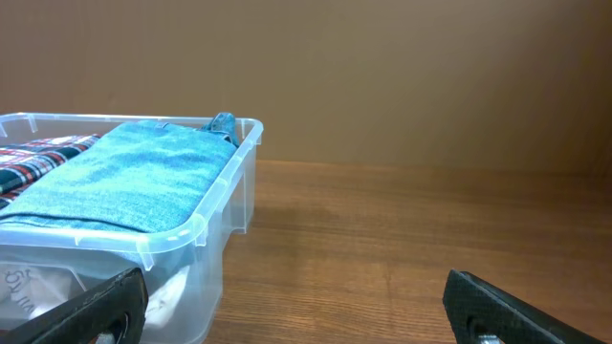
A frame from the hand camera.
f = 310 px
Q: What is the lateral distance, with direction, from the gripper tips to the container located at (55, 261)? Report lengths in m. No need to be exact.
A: 0.18 m to the left.
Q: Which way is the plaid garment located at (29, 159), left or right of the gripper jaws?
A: I'd say left.
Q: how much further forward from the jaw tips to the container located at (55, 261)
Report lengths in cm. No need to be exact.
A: The container located at (55, 261): 10 cm.
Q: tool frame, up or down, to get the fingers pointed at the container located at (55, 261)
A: In the gripper frame, pointing straight at the container located at (55, 261) requires the gripper to move down.
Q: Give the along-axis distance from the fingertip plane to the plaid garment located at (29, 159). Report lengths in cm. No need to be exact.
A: 25 cm.
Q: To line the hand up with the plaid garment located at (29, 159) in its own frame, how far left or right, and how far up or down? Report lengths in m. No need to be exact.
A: The gripper should go 0.31 m to the left and 0.06 m down.
